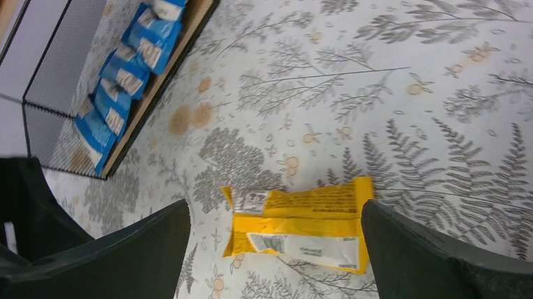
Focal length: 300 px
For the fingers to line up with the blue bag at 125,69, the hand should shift 19.5 centimeters to the left.
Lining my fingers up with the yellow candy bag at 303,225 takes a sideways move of 2.0 centimeters to the right.
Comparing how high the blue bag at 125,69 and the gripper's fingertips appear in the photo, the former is higher.
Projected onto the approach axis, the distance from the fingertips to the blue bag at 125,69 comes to 26.6 centimeters.
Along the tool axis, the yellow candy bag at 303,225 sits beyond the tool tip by 2.5 centimeters.
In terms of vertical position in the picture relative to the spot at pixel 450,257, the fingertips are further up.
